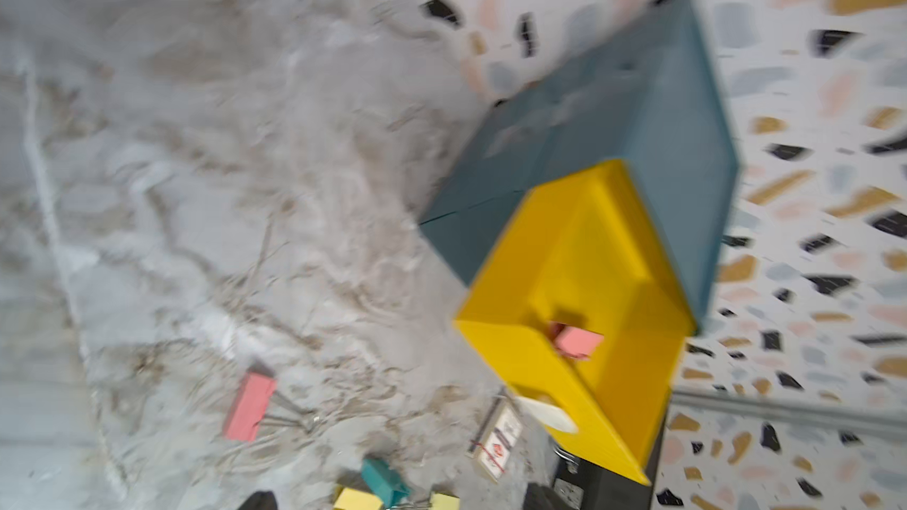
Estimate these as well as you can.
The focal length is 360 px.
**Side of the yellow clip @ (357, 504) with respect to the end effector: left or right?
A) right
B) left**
B

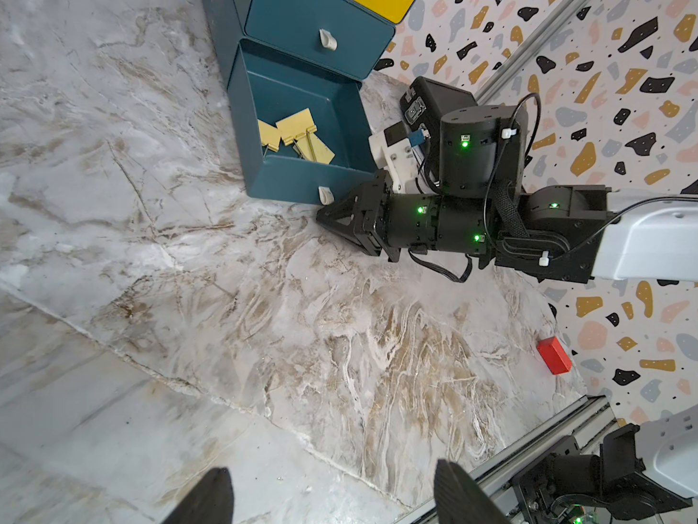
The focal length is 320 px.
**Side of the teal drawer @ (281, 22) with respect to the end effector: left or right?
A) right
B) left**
B

